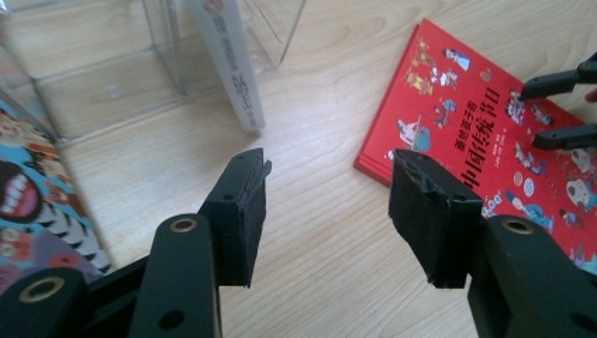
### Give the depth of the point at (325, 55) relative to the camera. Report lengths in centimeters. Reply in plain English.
Approximately 26.1 centimetres.

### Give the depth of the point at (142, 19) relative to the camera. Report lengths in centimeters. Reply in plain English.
Approximately 22.7 centimetres.

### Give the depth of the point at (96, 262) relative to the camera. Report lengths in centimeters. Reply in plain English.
Approximately 16.2 centimetres.

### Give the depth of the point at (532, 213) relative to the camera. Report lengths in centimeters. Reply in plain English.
Approximately 25.3 centimetres.

